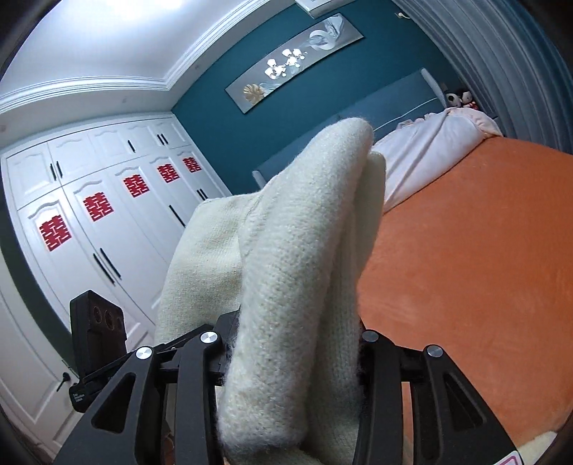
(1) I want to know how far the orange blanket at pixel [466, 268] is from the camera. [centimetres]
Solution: about 43.3 centimetres
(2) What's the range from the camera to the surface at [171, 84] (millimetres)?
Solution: about 1646 millimetres
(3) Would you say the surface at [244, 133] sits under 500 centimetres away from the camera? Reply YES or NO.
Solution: YES
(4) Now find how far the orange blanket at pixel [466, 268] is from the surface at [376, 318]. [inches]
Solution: about 11.0 inches
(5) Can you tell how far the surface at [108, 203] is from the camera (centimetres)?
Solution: about 111.5 centimetres
